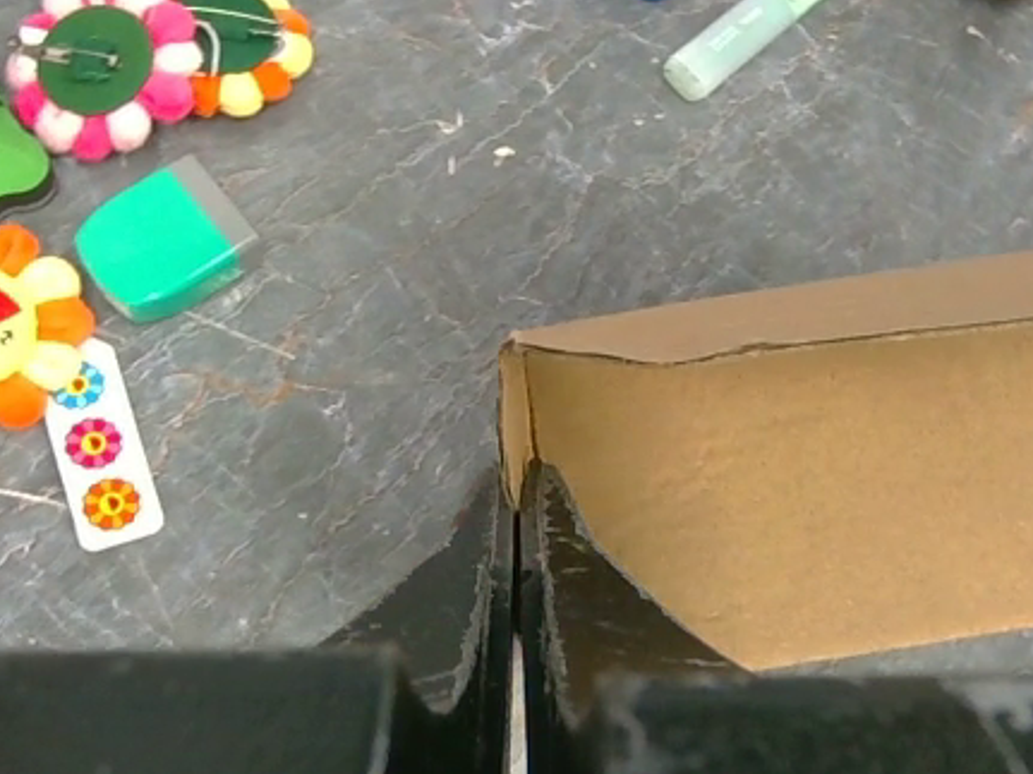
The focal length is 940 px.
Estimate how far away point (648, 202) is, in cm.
39.5
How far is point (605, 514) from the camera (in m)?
0.16
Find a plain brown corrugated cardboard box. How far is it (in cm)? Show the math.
Position in the image: (844, 466)
Edge pixels: (882, 273), (938, 638)
Size in the image = √((938 − 882)² + (638 − 273)²) = 369 px
Real size ≈ 7.2 cm
Distance from the camera = focal length × real size / size in the image = 940 × 7.2 / 369 = 18.3 cm
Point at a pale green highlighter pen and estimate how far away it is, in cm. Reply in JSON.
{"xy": [744, 32], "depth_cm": 41.9}
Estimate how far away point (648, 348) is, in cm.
14.4
